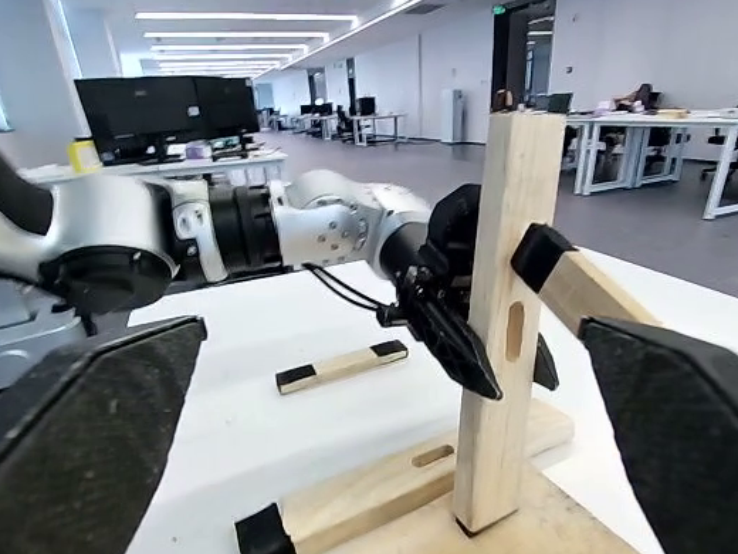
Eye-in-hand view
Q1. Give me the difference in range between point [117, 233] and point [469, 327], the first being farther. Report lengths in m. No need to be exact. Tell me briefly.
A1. It's 0.04 m deeper.

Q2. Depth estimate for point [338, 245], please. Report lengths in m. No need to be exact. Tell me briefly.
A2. The depth is 0.32 m.

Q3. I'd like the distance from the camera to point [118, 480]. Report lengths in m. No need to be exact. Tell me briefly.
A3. 0.06 m.

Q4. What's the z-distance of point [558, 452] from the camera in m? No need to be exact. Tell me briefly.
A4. Roughly 0.31 m.

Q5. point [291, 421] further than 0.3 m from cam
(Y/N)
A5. Y

